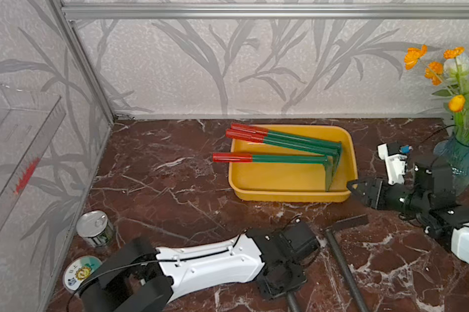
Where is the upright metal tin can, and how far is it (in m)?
(94, 226), 0.915 m
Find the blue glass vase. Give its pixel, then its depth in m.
(460, 154), 0.929 m
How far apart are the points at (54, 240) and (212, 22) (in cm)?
72.0
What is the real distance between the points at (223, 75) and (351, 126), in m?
0.45
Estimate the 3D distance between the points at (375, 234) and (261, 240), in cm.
45.4
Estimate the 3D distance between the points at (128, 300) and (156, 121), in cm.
87.0
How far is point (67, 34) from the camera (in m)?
0.99
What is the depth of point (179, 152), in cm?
114.6
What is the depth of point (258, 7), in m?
0.96
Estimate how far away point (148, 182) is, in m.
1.07
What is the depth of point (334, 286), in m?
0.88
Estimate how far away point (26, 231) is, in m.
0.86
